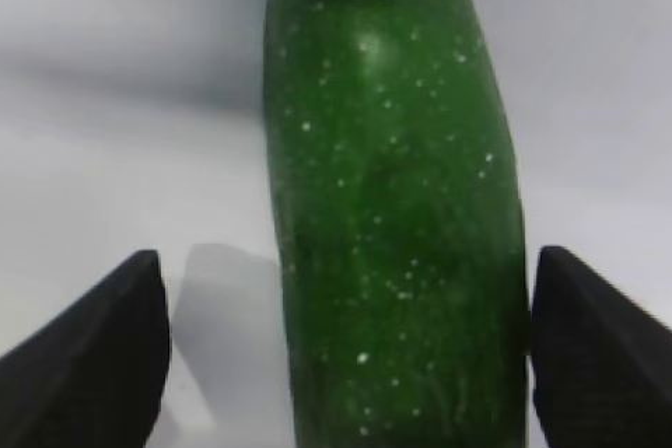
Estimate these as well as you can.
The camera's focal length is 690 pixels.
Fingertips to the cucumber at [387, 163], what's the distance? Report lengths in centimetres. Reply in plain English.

Measured from the fingertips, the cucumber at [387, 163] is 3.3 centimetres away.

